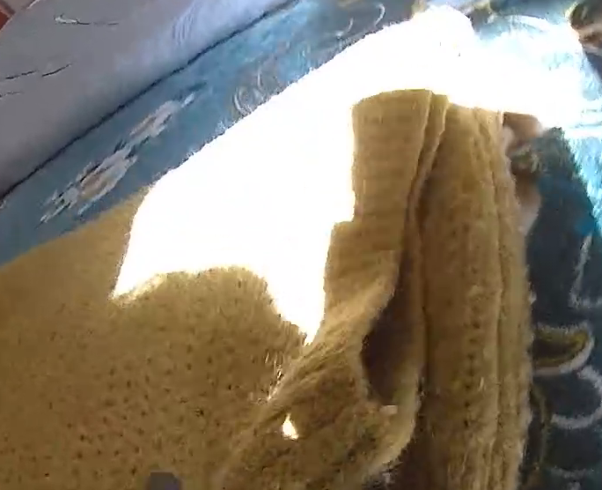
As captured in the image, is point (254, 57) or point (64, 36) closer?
point (254, 57)

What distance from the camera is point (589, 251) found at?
0.16m

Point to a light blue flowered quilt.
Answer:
(146,6)

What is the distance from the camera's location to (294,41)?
48.2cm

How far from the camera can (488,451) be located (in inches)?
4.22

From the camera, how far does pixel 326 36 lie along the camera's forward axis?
44.6 cm

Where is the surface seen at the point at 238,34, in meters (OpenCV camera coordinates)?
(-0.066, -0.251, 0.605)

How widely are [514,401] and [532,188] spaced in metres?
0.11

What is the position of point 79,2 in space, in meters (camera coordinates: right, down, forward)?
(-0.543, -0.660, 1.231)

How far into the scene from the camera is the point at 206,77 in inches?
21.82

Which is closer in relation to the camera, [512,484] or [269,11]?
[512,484]

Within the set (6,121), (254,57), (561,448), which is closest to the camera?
(561,448)

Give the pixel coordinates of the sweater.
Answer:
(58, 412)

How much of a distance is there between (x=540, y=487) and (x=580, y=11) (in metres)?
0.27

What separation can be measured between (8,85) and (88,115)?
0.43 metres

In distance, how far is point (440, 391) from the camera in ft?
0.38

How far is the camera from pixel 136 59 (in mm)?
661

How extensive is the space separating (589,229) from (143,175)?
1.218 feet

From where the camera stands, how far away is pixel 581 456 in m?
0.12
